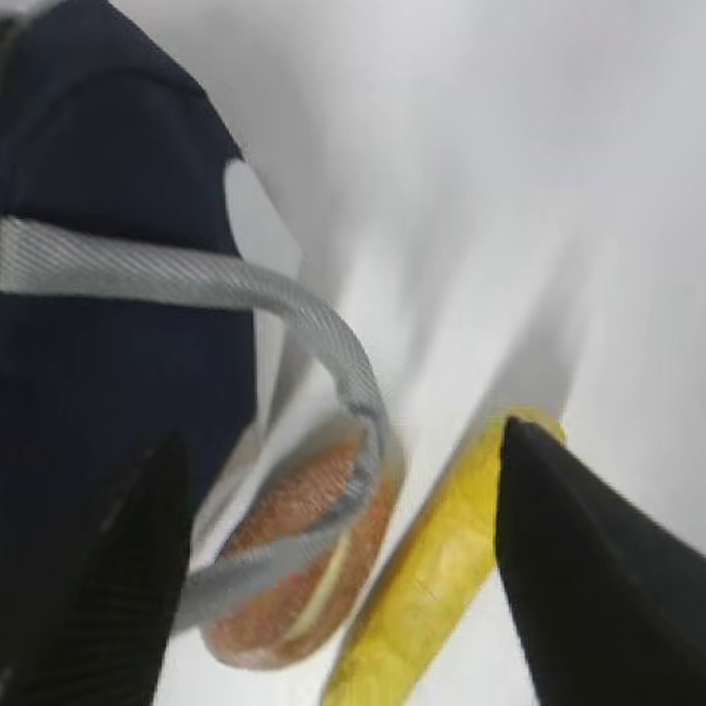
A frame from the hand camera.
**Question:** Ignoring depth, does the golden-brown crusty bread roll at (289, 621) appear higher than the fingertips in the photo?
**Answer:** no

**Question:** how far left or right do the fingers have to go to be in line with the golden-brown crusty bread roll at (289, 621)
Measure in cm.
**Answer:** 2.1 cm to the left

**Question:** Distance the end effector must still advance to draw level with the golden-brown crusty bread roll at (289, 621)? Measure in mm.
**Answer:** roughly 132 mm

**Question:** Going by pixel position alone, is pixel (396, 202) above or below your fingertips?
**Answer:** above

